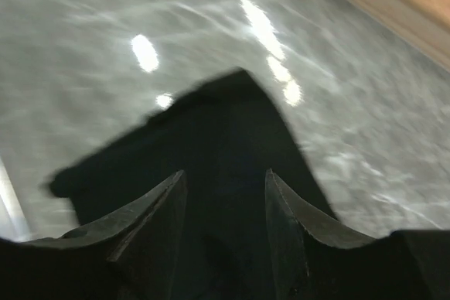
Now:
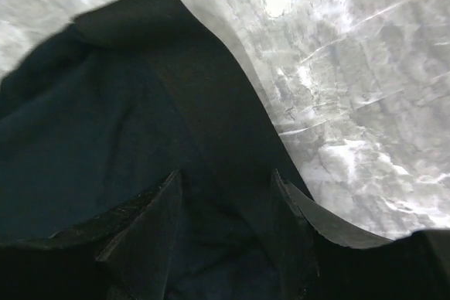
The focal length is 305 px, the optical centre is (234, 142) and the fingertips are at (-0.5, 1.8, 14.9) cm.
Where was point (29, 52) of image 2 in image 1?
[174, 102]
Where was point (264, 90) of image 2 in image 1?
[289, 124]
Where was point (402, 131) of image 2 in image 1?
[374, 147]
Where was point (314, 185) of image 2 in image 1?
[322, 182]
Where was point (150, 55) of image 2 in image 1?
[235, 105]
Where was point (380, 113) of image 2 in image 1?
[359, 136]
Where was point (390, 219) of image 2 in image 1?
[374, 206]
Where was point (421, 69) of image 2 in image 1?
[379, 111]
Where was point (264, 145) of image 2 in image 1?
[289, 157]
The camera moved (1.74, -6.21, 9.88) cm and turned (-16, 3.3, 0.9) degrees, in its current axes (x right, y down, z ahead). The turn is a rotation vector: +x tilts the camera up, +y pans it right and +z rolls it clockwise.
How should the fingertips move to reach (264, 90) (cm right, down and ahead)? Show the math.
Same point in image 1: (289, 124)
Lens distortion: small
Without the rotation = (289, 124) rotated by (16, -3.3, -0.9) degrees = (273, 34)
Shift in y = 34 - 90 = -56 px
Pixels from centre = 34 - 142 = -108 px
Depth = (focal length * move down - pixels from centre * move ahead) / shift = (305 * (-6.21) - (-108) * 9.88) / (-56) = (-1894.05 - (-1067.04)) / (-56) = -827.01 / (-56) = 14.8 cm
Right of the camera = (x - centre x) * depth / focal length = (264 - 234) * 14.8 / 305 = 1.5 cm
Down from the camera = (y - centre y) * depth / focal length = (90 - 142) * 14.8 / 305 = -2.5 cm
Offset = (right, down, depth) - fingertips = (1.5, -2.5, 14.8) - (-0.5, 1.8, 14.9) = (2.0, -4.3, -0.1) cm
Is that point where the fingertips would close? no
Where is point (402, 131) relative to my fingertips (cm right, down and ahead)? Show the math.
Same point in image 1: (374, 147)
Lens distortion: small
Without the rotation = (374, 147) rotated by (16, -3.3, -0.9) degrees = (357, 59)
Shift in y = 59 - 131 = -72 px
Pixels from centre = 59 - 142 = -83 px
Depth = (focal length * move down - pixels from centre * move ahead) / shift = (305 * (-6.21) - (-83) * 9.88) / (-72) = (-1894.05 - (-820.04)) / (-72) = -1074.01 / (-72) = 14.9 cm
Right of the camera = (x - centre x) * depth / focal length = (402 - 234) * 14.9 / 305 = 8.2 cm
Down from the camera = (y - centre y) * depth / focal length = (131 - 142) * 14.9 / 305 = -0.5 cm
Offset = (right, down, depth) - fingertips = (8.2, -0.5, 14.9) - (-0.5, 1.8, 14.9) = (8.7, -2.3, 0.0) cm
Is that point where the fingertips would close? no
